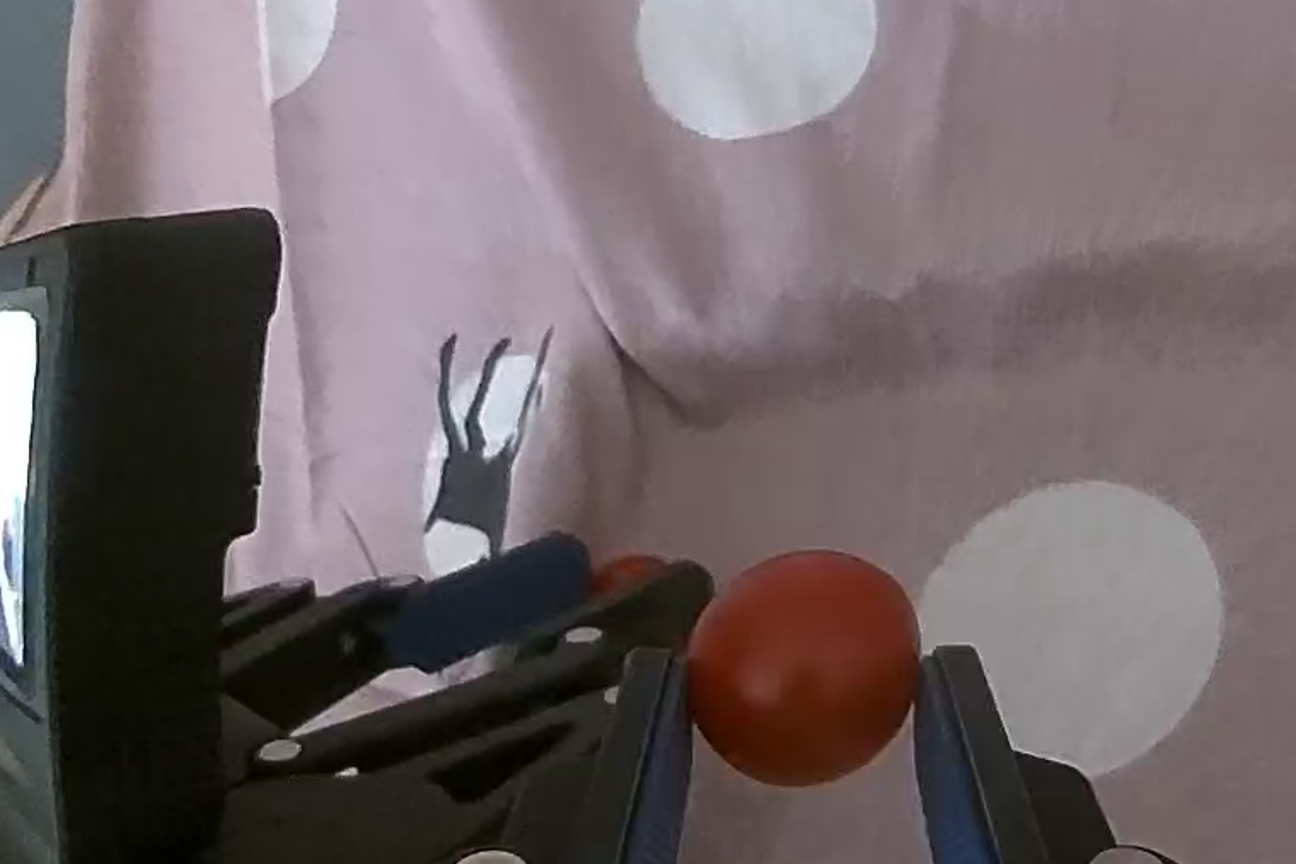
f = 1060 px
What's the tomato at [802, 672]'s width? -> 26 mm
